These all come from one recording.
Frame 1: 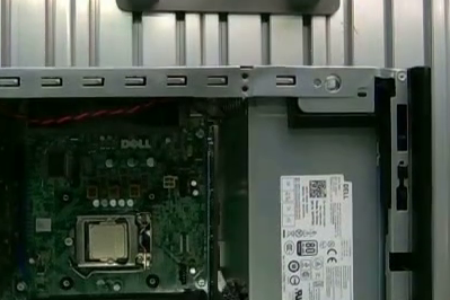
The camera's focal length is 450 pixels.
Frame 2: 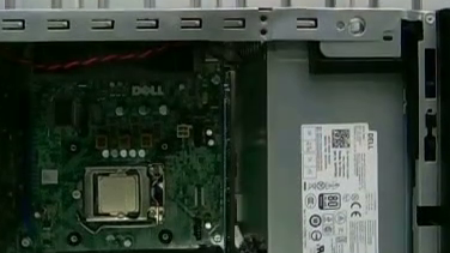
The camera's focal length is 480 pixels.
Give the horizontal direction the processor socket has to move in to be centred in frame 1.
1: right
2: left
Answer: 1
